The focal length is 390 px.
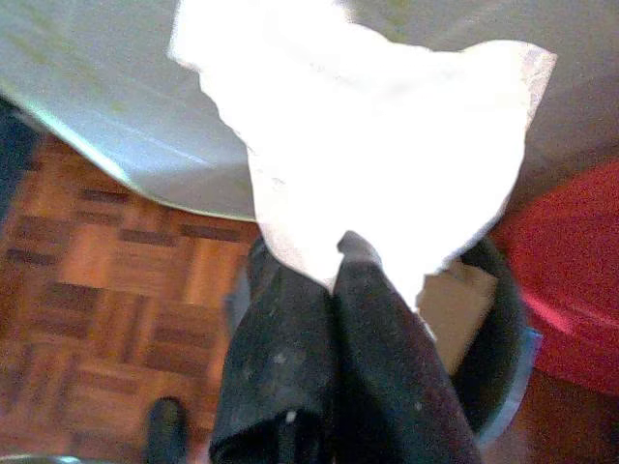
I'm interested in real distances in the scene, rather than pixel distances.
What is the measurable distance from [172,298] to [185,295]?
0.025 meters

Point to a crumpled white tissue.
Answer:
(377, 165)

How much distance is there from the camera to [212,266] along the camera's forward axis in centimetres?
71.4

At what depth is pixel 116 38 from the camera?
0.290 metres

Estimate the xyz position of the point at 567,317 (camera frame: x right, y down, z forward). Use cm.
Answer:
(23.6, 8.1, 35.3)

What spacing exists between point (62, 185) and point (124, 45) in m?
0.654

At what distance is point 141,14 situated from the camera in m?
0.260

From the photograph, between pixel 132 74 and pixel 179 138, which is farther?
pixel 179 138

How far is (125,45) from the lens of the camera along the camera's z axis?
29.7cm

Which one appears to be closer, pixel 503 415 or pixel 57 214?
pixel 503 415

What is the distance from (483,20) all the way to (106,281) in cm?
75.2

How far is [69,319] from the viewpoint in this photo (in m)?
0.739

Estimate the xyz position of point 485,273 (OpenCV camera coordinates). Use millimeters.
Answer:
(181, 46, 398)

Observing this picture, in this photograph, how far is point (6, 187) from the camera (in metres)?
0.818

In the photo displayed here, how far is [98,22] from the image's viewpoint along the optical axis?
0.278 metres

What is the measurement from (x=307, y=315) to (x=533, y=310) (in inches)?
15.22

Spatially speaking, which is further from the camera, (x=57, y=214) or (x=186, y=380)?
(x=57, y=214)

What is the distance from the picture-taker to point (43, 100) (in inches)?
15.81
